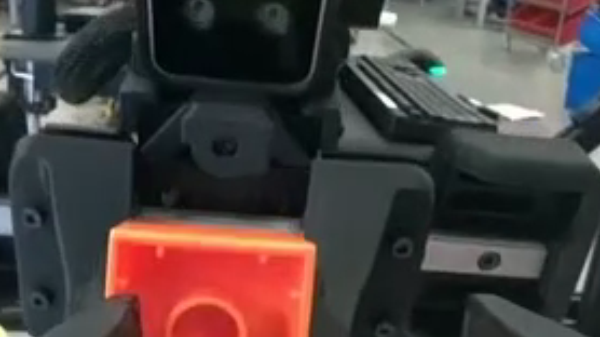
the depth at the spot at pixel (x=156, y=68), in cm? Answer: About 17.4 cm.
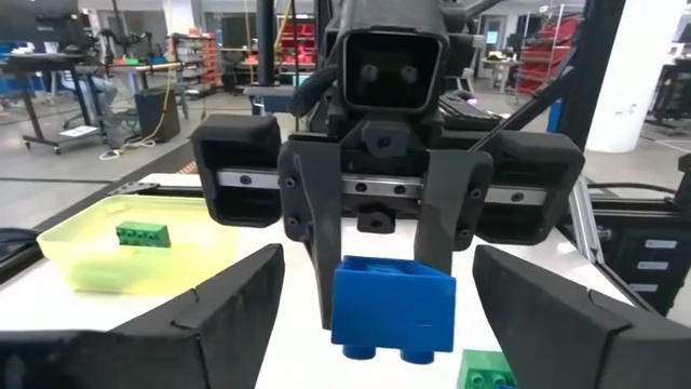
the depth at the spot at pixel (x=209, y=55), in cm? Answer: About 474.1 cm.
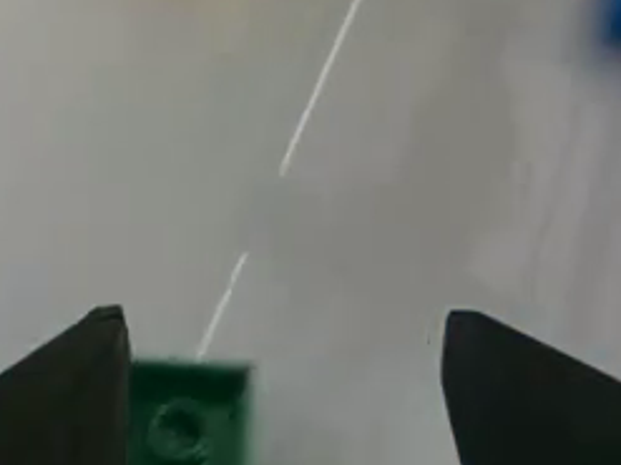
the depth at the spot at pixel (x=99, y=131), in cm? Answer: About 23.0 cm.
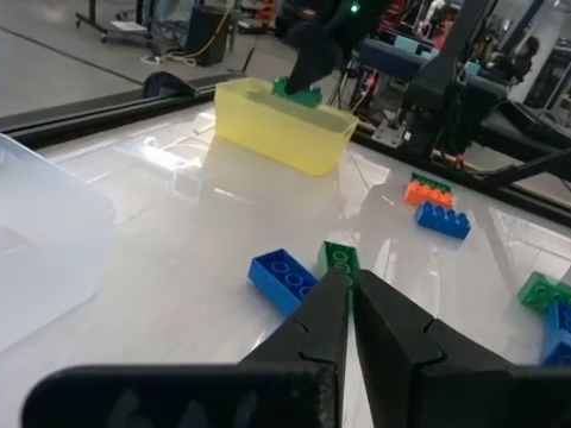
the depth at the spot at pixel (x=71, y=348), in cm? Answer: About 23.5 cm.
